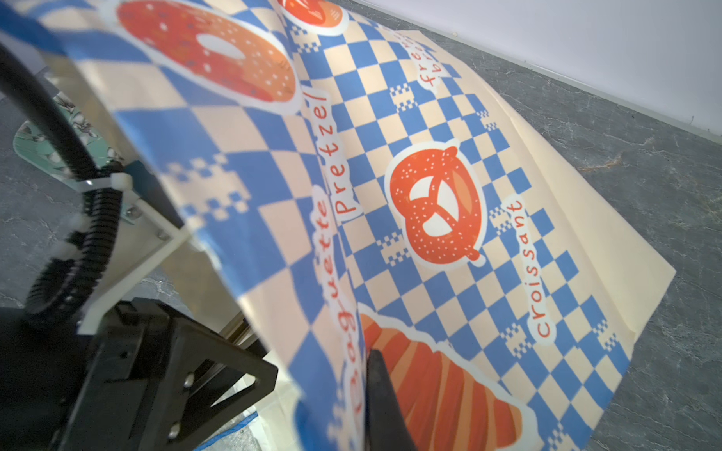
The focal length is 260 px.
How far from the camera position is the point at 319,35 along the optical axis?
159 millimetres

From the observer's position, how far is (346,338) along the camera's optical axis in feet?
0.25

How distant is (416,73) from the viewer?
0.583 ft

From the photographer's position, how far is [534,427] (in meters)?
0.13

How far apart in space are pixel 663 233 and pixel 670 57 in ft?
0.81

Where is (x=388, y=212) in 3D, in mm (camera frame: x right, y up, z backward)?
(16, 7, -150)

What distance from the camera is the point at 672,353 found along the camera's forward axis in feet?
0.96

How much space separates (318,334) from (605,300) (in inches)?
8.14

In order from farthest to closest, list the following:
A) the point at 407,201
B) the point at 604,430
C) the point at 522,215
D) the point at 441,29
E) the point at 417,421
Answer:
the point at 441,29 > the point at 604,430 > the point at 522,215 > the point at 407,201 > the point at 417,421

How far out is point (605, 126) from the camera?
1.293 feet

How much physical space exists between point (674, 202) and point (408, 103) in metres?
0.44

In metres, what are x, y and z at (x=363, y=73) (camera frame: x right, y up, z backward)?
(0.002, 0.091, -0.165)

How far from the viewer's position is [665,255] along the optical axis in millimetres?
327

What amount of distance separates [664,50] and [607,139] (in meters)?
0.14

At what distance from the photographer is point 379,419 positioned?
65 mm

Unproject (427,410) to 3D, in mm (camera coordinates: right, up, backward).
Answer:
(28, -71, -111)

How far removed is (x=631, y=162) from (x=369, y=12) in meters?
0.49

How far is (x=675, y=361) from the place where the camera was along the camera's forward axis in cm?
28.9

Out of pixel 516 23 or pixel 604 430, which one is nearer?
pixel 604 430

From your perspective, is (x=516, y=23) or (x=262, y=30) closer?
(x=262, y=30)

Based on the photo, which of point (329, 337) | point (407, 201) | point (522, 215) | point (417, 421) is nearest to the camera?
point (329, 337)

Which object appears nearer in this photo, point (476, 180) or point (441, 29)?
point (476, 180)
